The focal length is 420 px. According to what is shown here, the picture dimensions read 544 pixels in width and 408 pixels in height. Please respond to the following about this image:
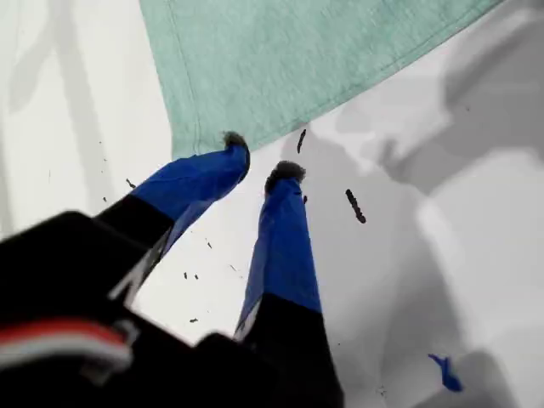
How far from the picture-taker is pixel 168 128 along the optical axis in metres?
0.236

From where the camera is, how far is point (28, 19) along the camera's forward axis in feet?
1.034

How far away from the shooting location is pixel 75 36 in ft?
0.918

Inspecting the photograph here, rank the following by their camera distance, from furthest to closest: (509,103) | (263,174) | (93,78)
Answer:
(93,78) → (263,174) → (509,103)

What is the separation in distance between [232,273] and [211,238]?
2.1 cm

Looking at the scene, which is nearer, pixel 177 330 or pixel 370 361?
pixel 370 361

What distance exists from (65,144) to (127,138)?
0.077 meters

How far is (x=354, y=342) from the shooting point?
174 millimetres

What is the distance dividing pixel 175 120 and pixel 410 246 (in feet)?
0.467

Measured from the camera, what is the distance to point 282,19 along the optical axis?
176 millimetres

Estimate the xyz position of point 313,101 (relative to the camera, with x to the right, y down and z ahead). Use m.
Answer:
(0.018, -0.042, 0.170)

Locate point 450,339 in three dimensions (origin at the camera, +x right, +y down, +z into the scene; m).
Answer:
(0.065, 0.049, 0.151)

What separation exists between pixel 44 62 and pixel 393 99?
27.1 cm

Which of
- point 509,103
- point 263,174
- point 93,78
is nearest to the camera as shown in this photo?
point 509,103

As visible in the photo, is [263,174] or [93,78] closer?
[263,174]

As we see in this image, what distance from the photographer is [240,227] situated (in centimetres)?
20.0

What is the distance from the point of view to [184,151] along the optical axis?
22.5cm

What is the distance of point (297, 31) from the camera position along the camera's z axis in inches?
6.77

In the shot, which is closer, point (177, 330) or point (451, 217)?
point (451, 217)

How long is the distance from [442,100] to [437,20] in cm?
2.6

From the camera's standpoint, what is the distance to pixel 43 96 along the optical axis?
31.6 centimetres

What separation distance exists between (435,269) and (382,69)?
74 millimetres

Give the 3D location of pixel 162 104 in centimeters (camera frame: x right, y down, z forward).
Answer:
(-6.0, -5.6, 23.6)
